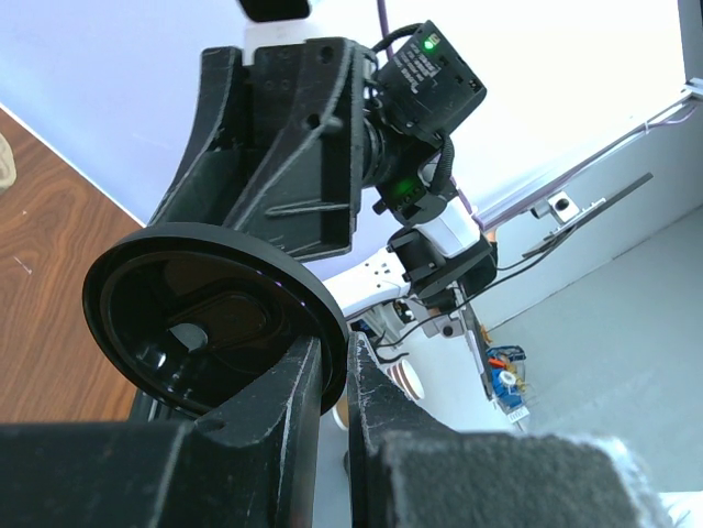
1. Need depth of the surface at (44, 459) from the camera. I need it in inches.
1.3 inches
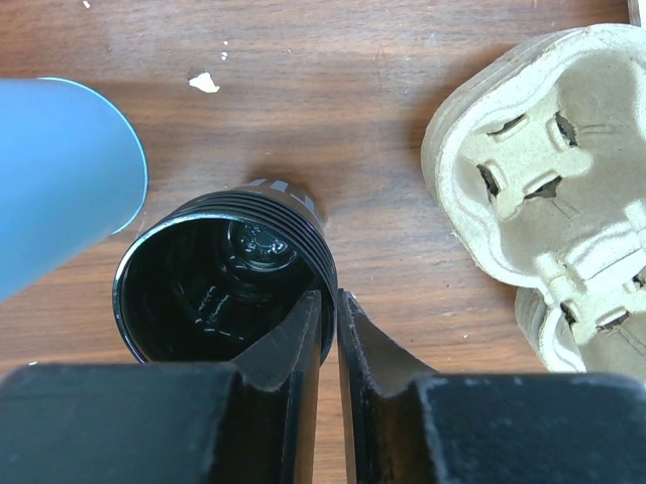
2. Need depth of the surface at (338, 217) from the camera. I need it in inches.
10.6 inches
